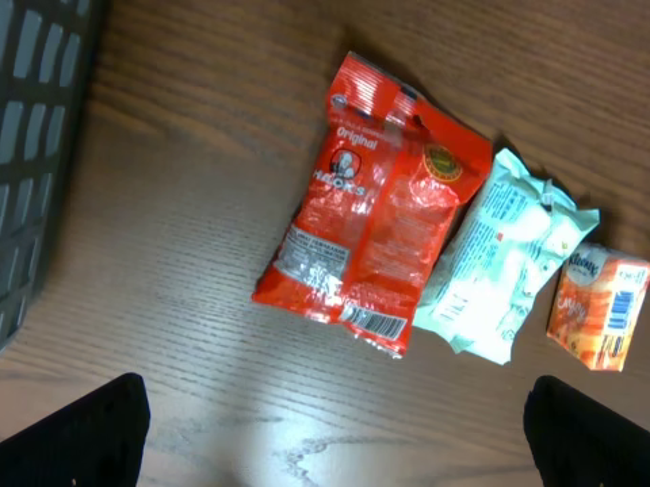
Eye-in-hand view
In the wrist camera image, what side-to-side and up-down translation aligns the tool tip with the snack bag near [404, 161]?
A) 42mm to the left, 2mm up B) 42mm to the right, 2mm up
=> B) 42mm to the right, 2mm up
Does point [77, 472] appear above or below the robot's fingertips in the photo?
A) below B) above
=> A) below
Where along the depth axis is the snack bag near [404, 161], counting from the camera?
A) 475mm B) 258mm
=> B) 258mm
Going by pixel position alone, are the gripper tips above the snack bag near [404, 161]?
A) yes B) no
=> B) no
